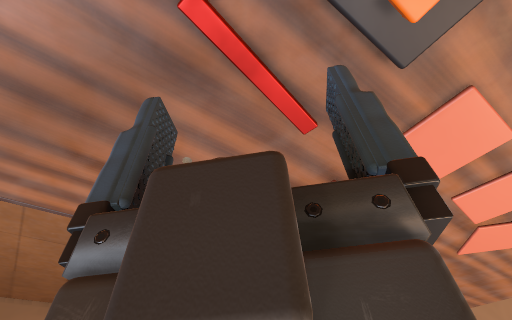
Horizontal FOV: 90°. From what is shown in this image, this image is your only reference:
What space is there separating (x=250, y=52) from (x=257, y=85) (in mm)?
29

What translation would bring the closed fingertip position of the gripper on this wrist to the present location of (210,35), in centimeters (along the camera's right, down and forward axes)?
(-2.8, -5.8, 3.7)

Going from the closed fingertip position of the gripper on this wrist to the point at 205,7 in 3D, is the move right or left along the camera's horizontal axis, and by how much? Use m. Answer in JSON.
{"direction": "left", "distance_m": 0.029}

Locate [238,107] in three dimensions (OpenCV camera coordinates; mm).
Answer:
(-17, -50, 247)

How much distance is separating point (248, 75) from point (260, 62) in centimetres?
1.5

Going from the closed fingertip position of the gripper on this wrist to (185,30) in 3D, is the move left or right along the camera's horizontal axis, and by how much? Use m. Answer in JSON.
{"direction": "left", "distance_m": 0.048}

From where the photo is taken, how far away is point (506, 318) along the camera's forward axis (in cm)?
288.9

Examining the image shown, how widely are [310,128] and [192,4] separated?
14.9cm

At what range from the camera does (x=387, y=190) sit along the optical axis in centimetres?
7.0

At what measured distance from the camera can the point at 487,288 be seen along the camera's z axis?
0.701 meters

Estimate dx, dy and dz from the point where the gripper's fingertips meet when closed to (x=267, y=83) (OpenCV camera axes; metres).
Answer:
(0.016, -0.031, 0.067)

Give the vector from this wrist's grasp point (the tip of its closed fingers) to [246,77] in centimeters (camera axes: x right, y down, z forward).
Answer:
(-0.2, -3.8, 7.1)

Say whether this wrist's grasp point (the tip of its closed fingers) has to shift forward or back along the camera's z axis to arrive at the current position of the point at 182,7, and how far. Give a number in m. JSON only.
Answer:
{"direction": "forward", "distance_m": 0.023}

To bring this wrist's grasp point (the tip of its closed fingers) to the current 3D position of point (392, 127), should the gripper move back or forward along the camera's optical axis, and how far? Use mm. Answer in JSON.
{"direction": "back", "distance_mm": 55}

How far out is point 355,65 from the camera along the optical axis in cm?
22.2

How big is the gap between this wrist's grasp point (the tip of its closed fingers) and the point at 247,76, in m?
0.072

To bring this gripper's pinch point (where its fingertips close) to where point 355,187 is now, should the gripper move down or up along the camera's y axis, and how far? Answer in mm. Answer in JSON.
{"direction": "down", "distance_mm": 42}

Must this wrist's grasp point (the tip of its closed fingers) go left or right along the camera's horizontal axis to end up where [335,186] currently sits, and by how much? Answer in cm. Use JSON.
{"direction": "right", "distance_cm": 2.9}

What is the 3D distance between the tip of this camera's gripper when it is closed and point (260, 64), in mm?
71

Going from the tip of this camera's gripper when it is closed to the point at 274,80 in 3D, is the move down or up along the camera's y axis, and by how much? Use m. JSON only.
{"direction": "up", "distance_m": 0.033}
